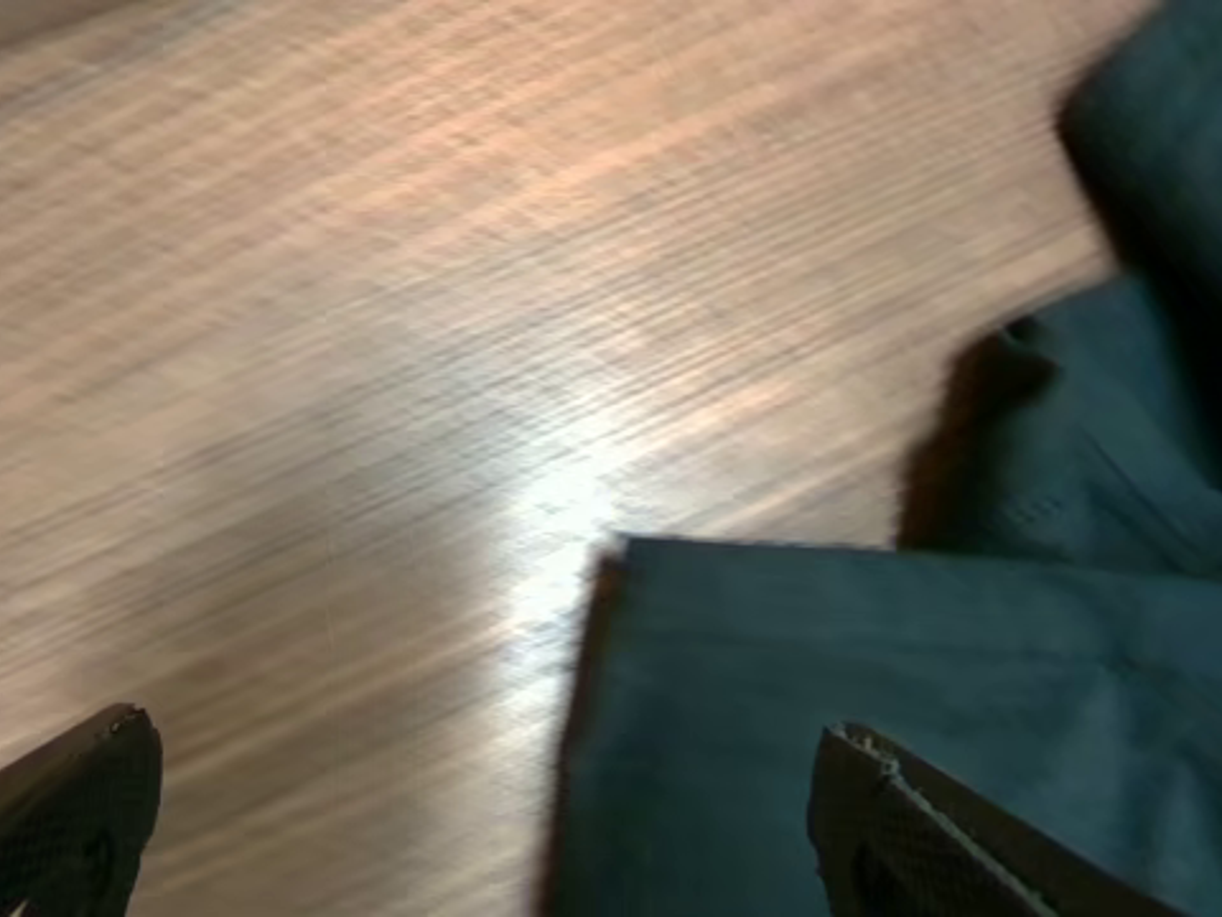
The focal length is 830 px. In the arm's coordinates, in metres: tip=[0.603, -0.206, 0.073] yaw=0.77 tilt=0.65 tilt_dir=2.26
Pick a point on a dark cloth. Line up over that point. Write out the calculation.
Dark cloth: at (1062, 648)
Where the gripper would land: (465, 695)
Offset right in the picture: about 0.114 m
Offset up in the picture: about 0.010 m
Picture right, in the arm's axes = (cos(yaw), sin(yaw)) = (cos(0.77), sin(0.77)) = (0.718, 0.696)
Picture up, in the arm's axes = (-sin(yaw), cos(yaw)) = (-0.696, 0.718)
Move = offset right * picture right + offset up * picture up = 0.114 * (0.718, 0.696) + 0.010 * (-0.696, 0.718) = (0.075, 0.087) m
Target = tip + move = (0.603, -0.206) + (0.075, 0.087) = (0.678, -0.119) m
Distance to move = sqrt(0.075^2 + 0.087^2) = 0.115 m
Lined up before moving (within 0.02 m)? 0.115 >= 0.02, so no
